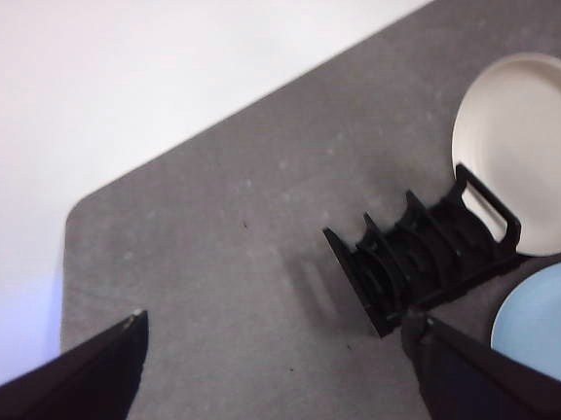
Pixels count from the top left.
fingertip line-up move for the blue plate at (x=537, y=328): 25.9 centimeters right, 17.1 centimeters down
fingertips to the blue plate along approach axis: 26.7 centimeters
